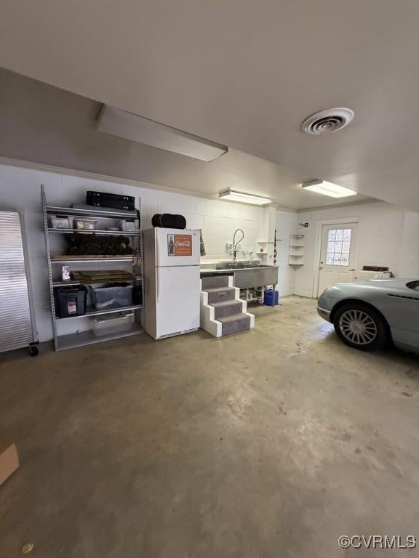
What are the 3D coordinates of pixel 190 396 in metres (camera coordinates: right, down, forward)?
(-0.17, 1.07, 1.99)

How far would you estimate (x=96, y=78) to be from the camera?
3.33 feet

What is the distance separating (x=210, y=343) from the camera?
309 centimetres

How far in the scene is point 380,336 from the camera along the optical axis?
104 inches

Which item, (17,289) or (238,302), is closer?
(17,289)

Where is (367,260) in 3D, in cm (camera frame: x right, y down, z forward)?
(353, -41, 490)

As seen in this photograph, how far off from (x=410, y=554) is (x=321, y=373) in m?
1.45

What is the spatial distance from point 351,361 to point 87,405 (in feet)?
9.34

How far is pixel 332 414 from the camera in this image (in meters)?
1.79

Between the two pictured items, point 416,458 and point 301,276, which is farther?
point 301,276

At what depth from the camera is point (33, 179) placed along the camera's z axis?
113 inches

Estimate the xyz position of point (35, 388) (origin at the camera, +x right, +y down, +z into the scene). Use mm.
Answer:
(-1655, 1040, 2086)

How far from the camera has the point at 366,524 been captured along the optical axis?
1.08 metres

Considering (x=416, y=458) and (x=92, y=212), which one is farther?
(x=92, y=212)

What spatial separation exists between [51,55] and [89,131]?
131cm

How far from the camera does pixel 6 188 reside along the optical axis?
274 centimetres

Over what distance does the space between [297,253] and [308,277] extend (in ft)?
2.38

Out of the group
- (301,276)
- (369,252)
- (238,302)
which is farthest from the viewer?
(301,276)

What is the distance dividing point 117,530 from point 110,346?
217 cm

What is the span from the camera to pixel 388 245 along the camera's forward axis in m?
4.60

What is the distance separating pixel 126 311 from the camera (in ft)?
12.0

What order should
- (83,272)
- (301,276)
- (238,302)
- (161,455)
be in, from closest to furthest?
(161,455)
(83,272)
(238,302)
(301,276)

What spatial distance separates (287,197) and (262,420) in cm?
424
